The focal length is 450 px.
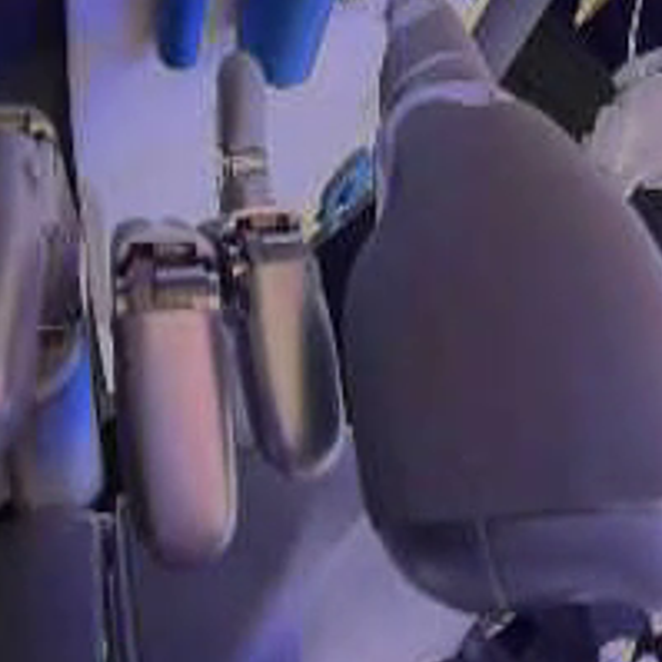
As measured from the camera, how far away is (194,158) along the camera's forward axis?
0.19 metres

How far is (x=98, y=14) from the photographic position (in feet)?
0.34

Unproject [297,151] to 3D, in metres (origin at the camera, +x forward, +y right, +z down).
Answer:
(0.270, -0.021, -0.089)

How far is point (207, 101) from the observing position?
0.17m

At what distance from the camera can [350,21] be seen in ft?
0.67

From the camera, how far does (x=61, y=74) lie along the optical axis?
0.11 m

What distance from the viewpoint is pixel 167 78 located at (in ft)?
0.47

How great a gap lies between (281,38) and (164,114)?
0.183ft

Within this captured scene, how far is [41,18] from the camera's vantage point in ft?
0.31

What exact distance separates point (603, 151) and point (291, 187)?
11.75 inches

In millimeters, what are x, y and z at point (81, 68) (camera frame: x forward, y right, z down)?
(112, -77, -59)

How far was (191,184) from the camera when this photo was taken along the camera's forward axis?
20.3 centimetres

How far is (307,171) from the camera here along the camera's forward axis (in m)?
0.31

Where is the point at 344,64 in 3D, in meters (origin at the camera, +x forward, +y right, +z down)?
(0.235, 0.007, -0.121)
